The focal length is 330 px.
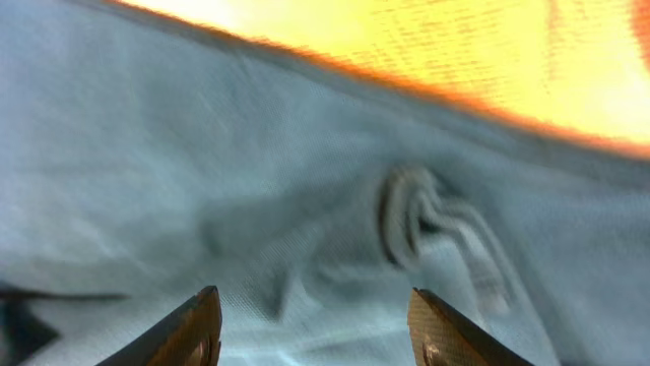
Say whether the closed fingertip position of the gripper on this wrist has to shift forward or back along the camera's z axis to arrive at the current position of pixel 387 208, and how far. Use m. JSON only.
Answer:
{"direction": "forward", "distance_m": 0.040}

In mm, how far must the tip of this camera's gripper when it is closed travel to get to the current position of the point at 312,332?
82

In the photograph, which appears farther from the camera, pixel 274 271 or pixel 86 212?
pixel 86 212

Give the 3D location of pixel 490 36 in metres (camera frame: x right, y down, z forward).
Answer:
(0.055, -0.047, 0.106)

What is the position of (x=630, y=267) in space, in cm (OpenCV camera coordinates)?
(11.1, 3.1, 11.7)

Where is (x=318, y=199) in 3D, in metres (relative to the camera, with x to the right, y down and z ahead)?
(-0.002, 0.008, 0.146)

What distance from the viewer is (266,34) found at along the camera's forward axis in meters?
0.13

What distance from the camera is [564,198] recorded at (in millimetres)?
117

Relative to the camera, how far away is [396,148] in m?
0.13

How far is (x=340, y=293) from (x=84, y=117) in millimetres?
156

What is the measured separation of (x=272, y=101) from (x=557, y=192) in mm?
113

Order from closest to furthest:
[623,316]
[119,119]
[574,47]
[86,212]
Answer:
[574,47] < [623,316] < [119,119] < [86,212]

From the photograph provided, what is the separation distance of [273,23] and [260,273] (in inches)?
4.47

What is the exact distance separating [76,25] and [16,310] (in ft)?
0.58

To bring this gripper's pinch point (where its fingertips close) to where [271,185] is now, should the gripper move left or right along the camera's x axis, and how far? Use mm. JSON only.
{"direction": "left", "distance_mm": 23}

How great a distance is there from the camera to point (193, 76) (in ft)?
0.47

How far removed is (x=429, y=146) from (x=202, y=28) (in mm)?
102

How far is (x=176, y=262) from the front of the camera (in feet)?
0.59

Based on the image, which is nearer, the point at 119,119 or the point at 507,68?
the point at 507,68

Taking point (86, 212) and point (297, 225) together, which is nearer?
point (297, 225)

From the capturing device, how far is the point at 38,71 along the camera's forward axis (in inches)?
6.51

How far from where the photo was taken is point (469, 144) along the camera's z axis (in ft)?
0.39

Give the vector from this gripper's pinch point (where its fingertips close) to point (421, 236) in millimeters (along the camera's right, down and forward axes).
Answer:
(41, -13, 39)

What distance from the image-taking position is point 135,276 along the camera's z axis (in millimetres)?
188

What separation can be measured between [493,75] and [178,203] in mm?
150

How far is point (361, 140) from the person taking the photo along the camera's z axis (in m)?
0.13

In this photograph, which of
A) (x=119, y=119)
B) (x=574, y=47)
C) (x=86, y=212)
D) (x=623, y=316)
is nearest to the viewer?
(x=574, y=47)
